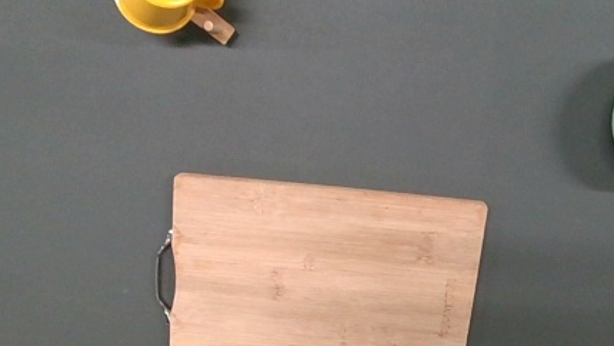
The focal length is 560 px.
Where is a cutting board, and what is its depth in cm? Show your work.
Pixel: (317, 288)
Endpoints: (176, 275), (472, 305)
Span in the image = √((472 − 176)² + (305 − 275)²) = 298 px
Physical span ≈ 32.3 cm
Distance = focal length × physical span / span in the image = 560 × 32.3 / 298 = 60.7 cm
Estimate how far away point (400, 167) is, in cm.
58.2
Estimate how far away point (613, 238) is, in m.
0.587
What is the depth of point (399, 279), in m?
0.594
